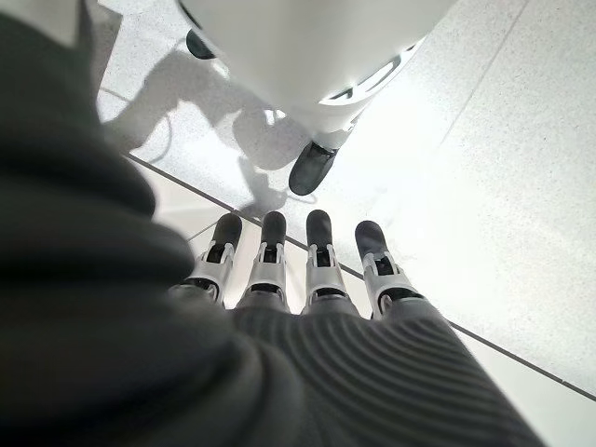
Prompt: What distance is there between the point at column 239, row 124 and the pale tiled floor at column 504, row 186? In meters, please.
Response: 0.525

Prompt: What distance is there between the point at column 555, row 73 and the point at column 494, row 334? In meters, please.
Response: 0.509

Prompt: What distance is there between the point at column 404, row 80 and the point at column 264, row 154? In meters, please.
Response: 0.292

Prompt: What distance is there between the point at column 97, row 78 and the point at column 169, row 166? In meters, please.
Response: 0.253

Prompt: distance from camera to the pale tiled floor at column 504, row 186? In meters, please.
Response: 0.514

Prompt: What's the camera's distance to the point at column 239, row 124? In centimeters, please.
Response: 58.7

